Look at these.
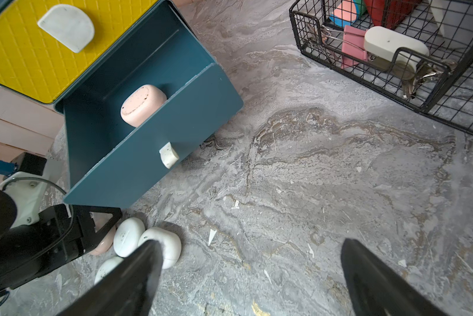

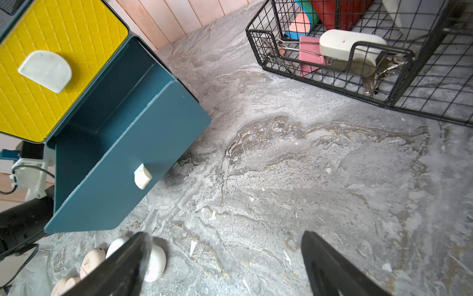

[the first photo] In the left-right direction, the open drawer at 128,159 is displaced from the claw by 120 millimeters left.
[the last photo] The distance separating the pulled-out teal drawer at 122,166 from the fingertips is 134 millimeters.
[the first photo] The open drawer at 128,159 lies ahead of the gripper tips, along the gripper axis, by 95 millimeters.
